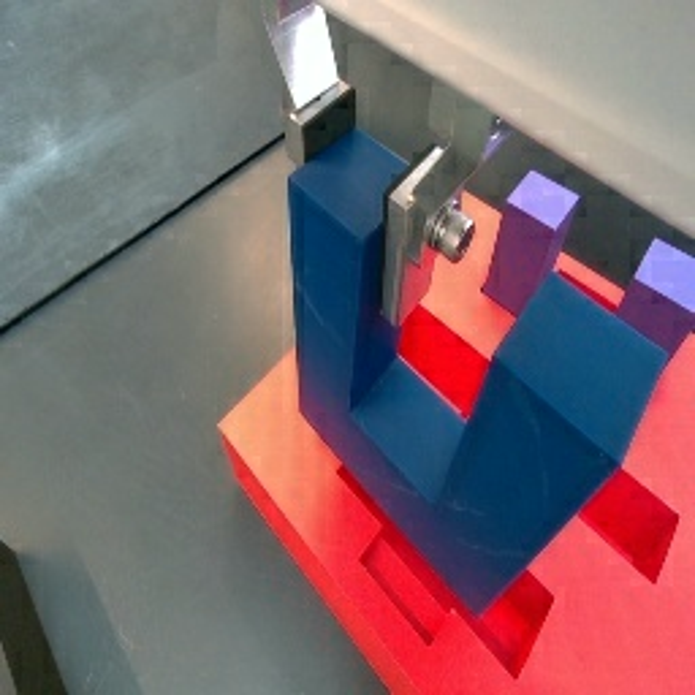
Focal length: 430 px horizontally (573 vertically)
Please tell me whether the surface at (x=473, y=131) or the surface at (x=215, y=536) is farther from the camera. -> The surface at (x=215, y=536)
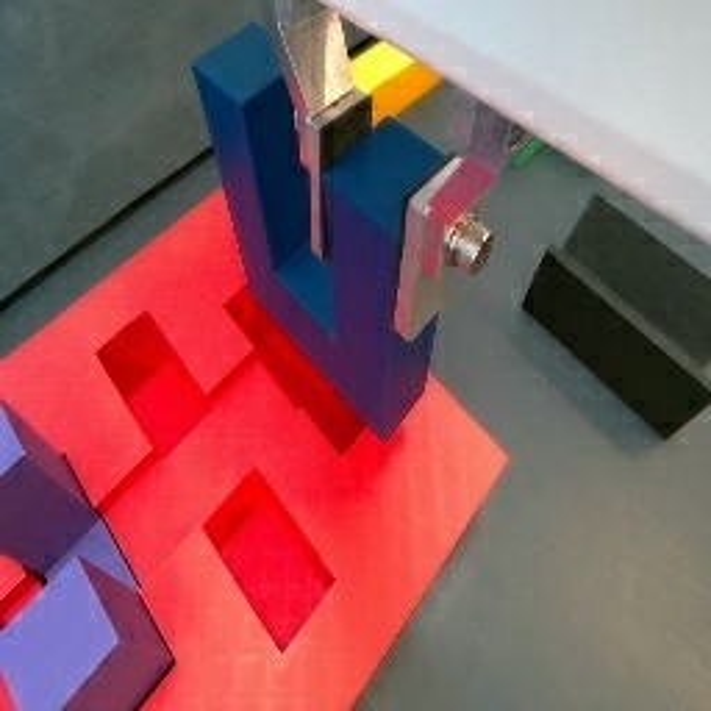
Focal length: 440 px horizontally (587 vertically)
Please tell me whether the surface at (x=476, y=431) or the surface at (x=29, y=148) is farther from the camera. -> The surface at (x=29, y=148)
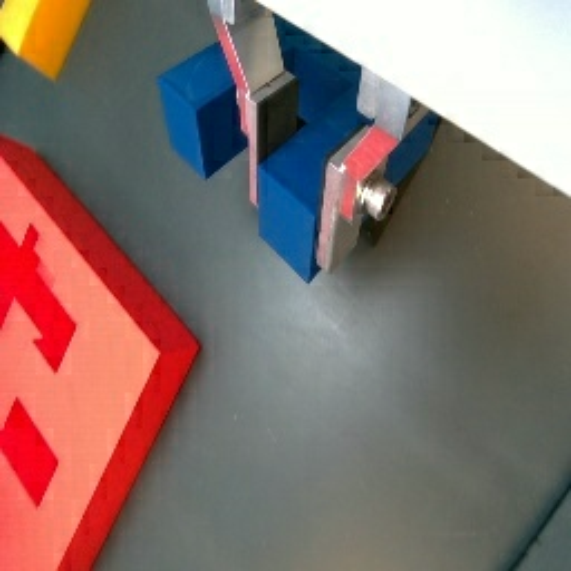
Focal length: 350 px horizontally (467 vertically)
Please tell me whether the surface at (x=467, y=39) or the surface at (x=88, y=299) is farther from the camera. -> The surface at (x=88, y=299)
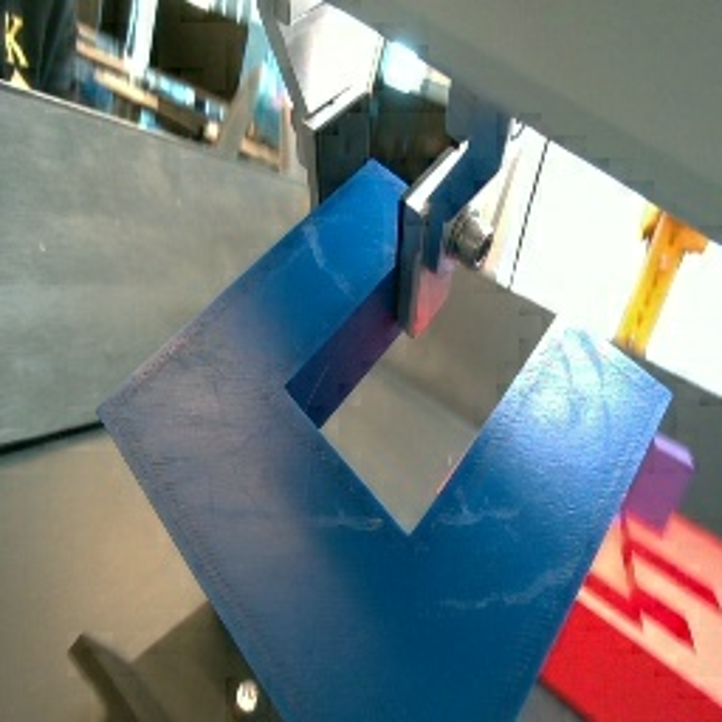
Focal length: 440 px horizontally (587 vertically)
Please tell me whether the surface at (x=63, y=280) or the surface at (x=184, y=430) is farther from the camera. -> The surface at (x=63, y=280)
